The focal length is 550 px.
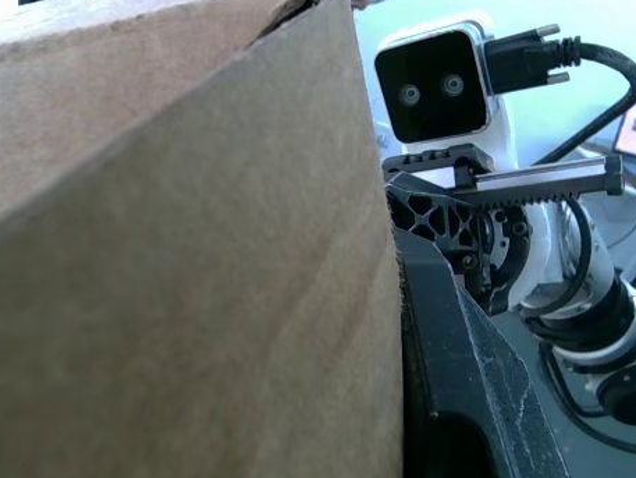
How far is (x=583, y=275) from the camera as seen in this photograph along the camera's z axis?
0.954 ft

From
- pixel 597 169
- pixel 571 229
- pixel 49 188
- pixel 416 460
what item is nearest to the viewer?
pixel 49 188

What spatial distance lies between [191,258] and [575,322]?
1.064 ft

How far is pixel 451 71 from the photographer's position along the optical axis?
8.17 inches

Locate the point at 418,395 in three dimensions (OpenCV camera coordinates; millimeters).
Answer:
(11, 18, 64)

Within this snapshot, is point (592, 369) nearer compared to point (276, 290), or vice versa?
point (276, 290)

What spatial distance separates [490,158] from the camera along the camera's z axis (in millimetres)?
207

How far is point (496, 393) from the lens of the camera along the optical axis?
6.5cm

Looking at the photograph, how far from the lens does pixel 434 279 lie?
2.98 inches

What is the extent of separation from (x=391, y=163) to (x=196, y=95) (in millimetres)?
160

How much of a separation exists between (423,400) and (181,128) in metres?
0.039

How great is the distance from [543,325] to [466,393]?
294 millimetres

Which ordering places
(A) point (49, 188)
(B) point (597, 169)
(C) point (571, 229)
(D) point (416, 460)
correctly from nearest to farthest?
(A) point (49, 188), (D) point (416, 460), (B) point (597, 169), (C) point (571, 229)

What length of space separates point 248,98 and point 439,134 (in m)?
0.174

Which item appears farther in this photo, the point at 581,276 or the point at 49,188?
the point at 581,276

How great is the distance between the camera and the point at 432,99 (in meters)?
0.214

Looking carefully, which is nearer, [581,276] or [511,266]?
[511,266]

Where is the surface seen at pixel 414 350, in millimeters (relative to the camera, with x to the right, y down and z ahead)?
(11, 13, 66)

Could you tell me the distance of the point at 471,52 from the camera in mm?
201

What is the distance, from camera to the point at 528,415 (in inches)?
2.55

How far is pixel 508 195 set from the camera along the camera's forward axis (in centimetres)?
18.5

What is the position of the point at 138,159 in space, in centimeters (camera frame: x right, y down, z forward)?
(-1.6, -0.7, 4.7)

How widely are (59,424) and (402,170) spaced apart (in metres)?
0.170
